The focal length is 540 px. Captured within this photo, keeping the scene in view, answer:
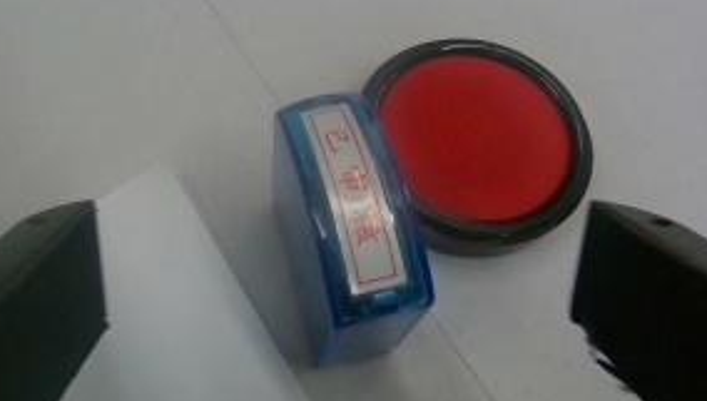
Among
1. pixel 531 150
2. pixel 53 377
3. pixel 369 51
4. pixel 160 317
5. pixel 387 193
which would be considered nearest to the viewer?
pixel 53 377

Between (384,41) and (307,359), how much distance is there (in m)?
0.110

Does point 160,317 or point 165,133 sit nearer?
point 160,317

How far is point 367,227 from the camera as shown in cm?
9.8

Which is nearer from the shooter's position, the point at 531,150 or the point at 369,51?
the point at 531,150

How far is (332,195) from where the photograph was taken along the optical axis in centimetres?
9.9

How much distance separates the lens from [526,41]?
19.5 cm

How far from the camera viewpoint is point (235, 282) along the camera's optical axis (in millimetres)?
147

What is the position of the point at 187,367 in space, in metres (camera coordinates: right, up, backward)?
(-0.043, -0.044, -0.138)

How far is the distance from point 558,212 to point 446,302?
0.127 feet

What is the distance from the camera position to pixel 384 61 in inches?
7.28

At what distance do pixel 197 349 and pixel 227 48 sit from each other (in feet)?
0.328

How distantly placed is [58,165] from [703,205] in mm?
196

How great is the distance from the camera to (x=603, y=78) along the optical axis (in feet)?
0.629

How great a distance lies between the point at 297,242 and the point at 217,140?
0.197 ft

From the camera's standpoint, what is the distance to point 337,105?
11.0cm

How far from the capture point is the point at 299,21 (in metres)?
0.188

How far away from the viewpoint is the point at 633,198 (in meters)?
0.173

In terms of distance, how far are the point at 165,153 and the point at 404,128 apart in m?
0.073

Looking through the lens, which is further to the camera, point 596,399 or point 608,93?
point 608,93

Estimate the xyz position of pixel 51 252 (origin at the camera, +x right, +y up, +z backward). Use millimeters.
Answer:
(-43, -8, -73)

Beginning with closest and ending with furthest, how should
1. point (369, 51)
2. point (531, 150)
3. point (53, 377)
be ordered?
point (53, 377) → point (531, 150) → point (369, 51)

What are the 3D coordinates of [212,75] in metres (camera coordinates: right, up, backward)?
(-0.047, 0.041, -0.175)
